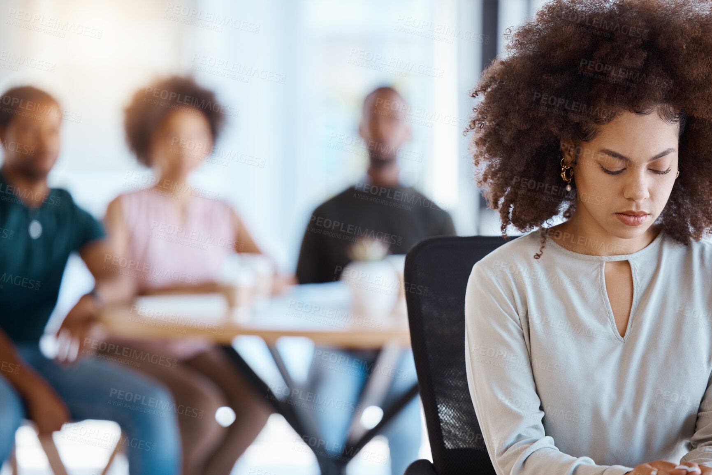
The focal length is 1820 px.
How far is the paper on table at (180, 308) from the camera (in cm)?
424.4
